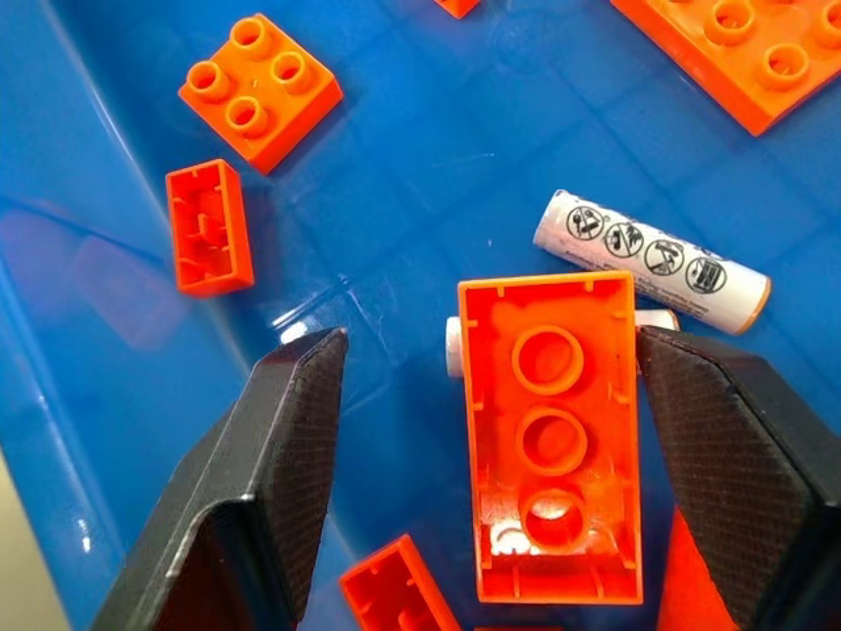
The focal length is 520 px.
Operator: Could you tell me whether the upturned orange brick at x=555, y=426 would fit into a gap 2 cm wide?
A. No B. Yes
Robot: A
